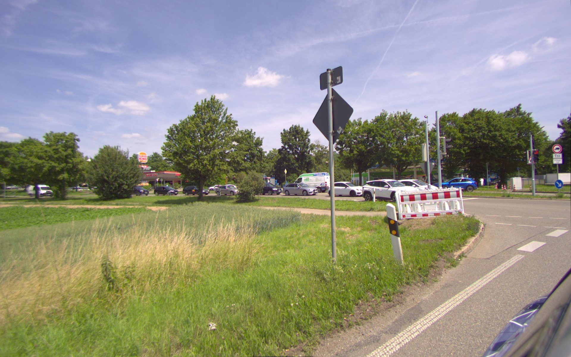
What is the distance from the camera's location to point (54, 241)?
10671 mm

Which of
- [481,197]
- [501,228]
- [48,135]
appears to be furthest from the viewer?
[48,135]

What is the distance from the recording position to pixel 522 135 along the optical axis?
44690 mm

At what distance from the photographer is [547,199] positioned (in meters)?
18.7

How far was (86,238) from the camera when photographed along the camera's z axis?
11.5m

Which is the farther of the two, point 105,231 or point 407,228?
point 105,231

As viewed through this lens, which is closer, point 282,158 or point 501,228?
point 501,228

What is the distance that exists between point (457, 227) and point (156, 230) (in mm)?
10245

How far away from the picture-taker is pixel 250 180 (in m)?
28.4

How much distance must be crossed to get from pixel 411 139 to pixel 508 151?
1341cm

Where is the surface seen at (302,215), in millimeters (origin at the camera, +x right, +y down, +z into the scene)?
(1184, 2162, 16413)

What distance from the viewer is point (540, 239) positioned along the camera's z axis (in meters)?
6.99

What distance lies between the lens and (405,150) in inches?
1751

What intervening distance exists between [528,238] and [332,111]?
6.41m

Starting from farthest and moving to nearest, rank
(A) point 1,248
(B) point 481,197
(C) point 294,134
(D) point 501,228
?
1. (C) point 294,134
2. (B) point 481,197
3. (A) point 1,248
4. (D) point 501,228

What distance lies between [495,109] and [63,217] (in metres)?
53.2

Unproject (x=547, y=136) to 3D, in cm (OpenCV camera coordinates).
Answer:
(3719, -522, 4124)

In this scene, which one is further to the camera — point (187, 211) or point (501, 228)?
point (187, 211)

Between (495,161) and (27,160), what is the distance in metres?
64.4

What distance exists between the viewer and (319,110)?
4.57 m

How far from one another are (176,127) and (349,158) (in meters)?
32.2

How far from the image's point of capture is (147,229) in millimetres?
13297

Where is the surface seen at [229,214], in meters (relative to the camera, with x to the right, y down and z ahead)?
(-2.64, 1.93, 14.78)
